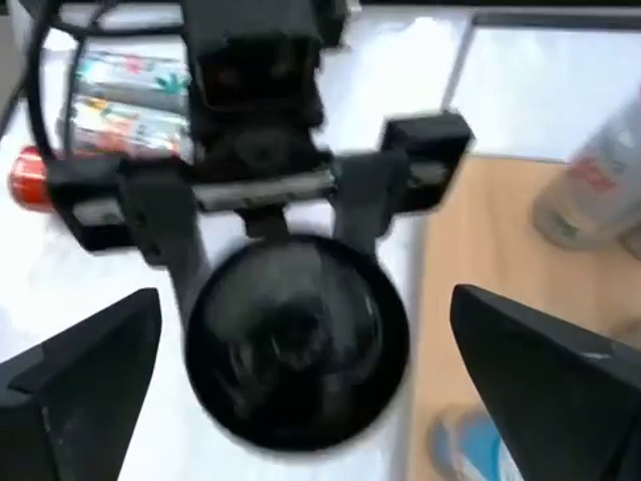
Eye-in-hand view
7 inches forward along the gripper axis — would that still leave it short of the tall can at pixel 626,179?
no
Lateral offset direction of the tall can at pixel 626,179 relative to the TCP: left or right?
For the tall can at pixel 626,179, it's right.
